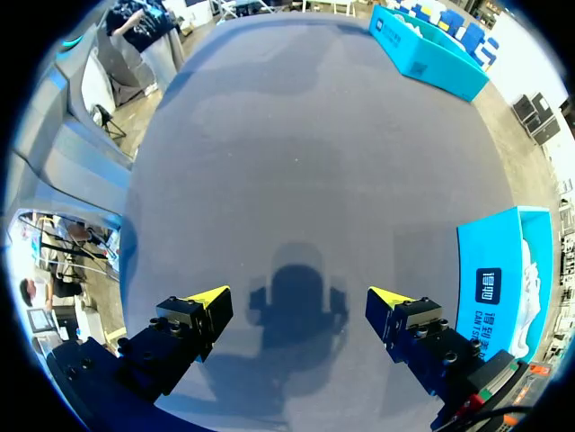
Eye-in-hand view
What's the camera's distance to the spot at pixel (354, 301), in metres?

0.234

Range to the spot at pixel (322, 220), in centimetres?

25.7

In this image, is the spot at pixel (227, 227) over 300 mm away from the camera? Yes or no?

no

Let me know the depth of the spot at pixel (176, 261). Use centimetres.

24.4

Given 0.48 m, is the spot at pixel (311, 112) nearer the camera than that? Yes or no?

yes

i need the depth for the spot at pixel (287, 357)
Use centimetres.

21.7

